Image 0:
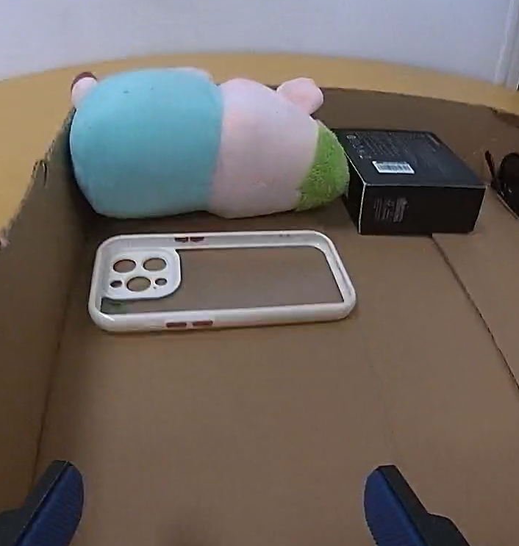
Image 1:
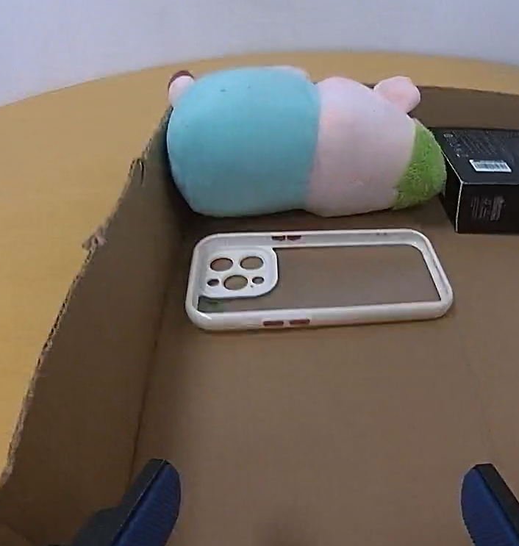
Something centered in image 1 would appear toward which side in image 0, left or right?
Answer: left
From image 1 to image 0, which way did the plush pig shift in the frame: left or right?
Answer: left
